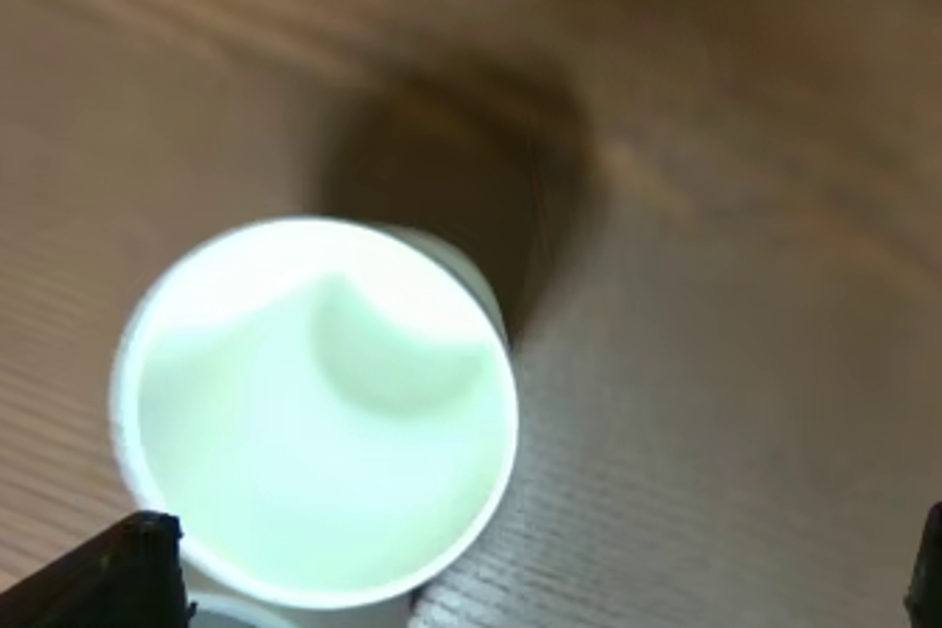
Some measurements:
Input: Could you estimate how far the white cup at 315,391 is from the fingertips of the gripper in cm? Number only.
Output: 14.3
